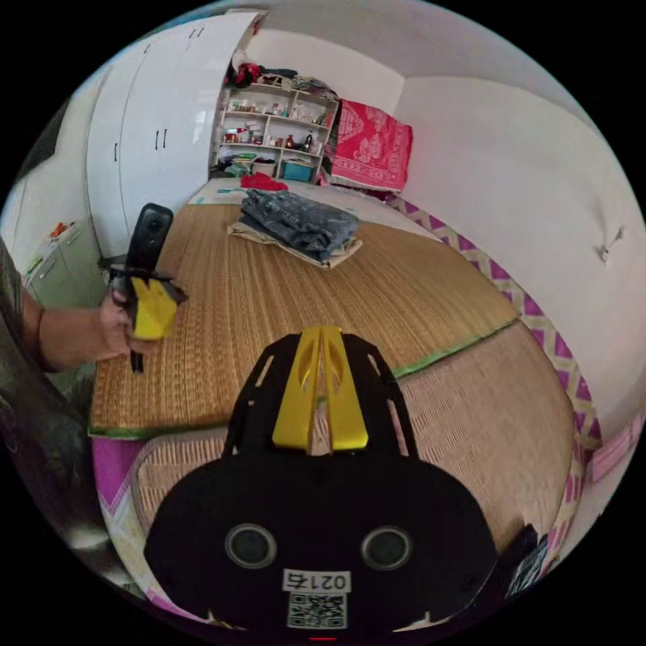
**Question:** Along the viewing direction, how far away is the point at (449,254)?
A) 81.2 centimeters
B) 164.6 centimeters
**Answer:** B

**Question:** How far is it from the point at (237,309) over to the point at (195,260)?
A) 18.9 centimeters
B) 29.1 centimeters
**Answer:** B

**Question:** Depth-wise, the point at (165,389) or the point at (195,260): which comes first?
A) the point at (195,260)
B) the point at (165,389)
**Answer:** B

**Question:** What is the depth value of the point at (237,309)?
A) 44.4 centimeters
B) 25.6 centimeters
**Answer:** A

